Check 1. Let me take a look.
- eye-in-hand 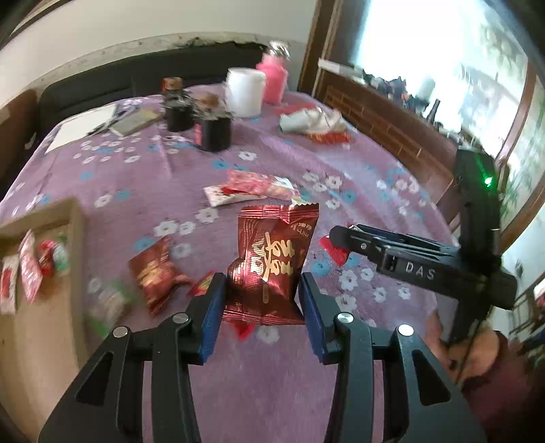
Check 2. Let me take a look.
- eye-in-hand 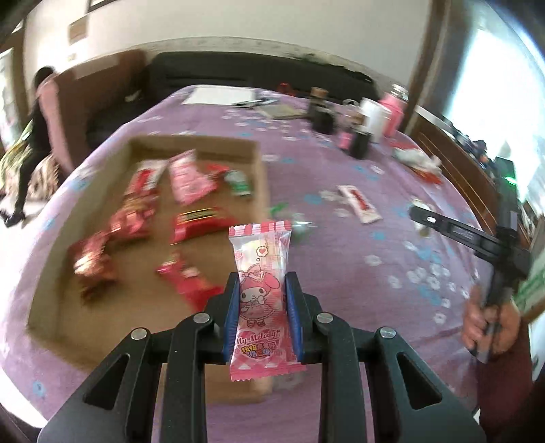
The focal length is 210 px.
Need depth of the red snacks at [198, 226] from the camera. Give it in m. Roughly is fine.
0.20 m
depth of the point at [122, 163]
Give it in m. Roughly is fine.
0.24 m
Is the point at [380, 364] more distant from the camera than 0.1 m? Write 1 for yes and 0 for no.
0
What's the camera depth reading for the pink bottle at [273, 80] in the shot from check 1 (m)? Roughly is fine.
0.45 m
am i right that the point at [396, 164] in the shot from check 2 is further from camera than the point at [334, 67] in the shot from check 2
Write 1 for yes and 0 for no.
0
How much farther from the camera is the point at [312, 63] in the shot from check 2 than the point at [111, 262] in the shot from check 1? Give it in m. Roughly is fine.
1.03 m
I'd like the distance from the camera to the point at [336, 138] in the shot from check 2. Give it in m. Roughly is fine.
0.44 m
